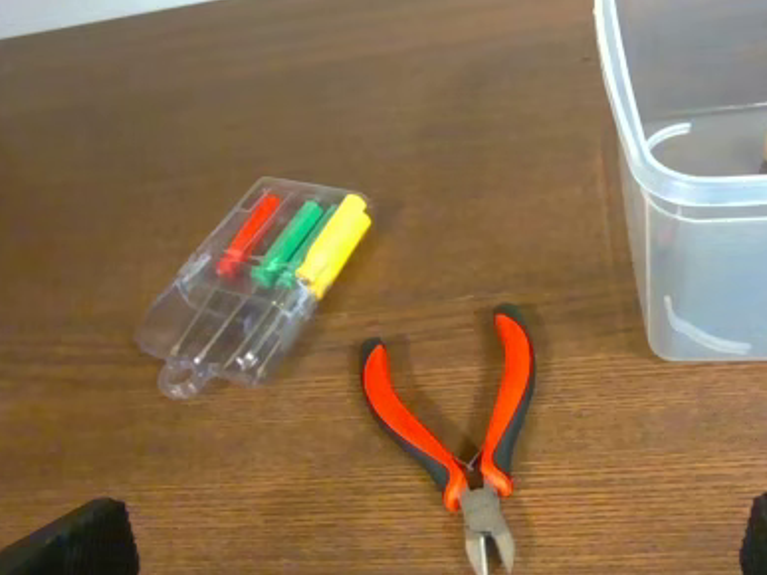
Is the pliers at (466, 498) inside the sphere of radius 6 centimetres centered on the gripper fingertips?
No
Does the handle at (391, 413) have to shift right to be in line with the gripper, which stays put?
Yes
